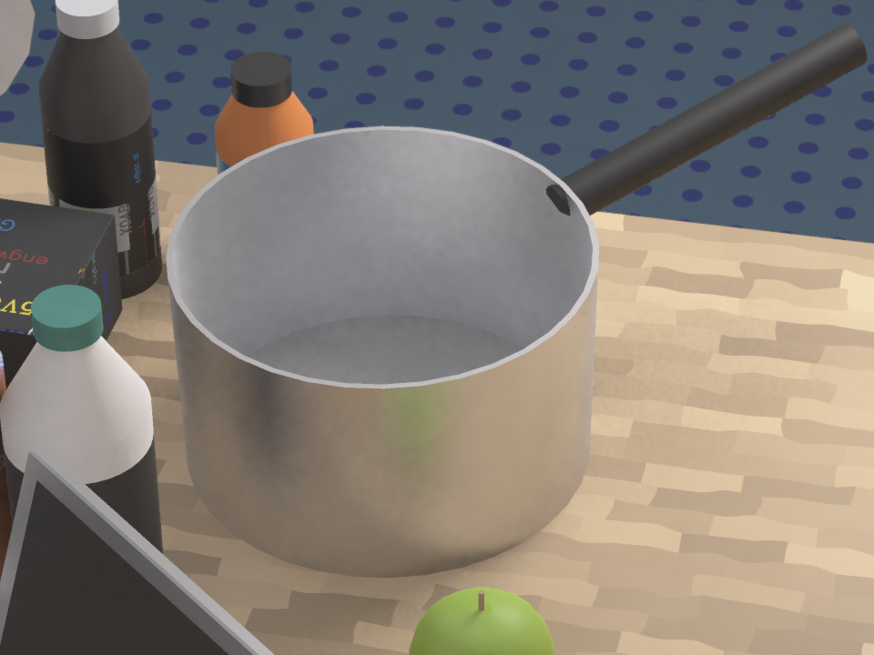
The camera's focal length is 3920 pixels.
> The pot seen at x=406, y=305 and the spot at pixel x=677, y=104: which is further from the camera? Answer in JSON.
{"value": "spot at pixel x=677, y=104"}
> Measure the straight-line distance from the spot at pixel x=458, y=428 to the pot seen at x=406, y=305. I need it in cm. Answer in JSON.
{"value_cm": 20}
> Let me know whether the bottle seen at x=102, y=135 is farther from the camera than 100 cm. Answer in JSON.
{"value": true}
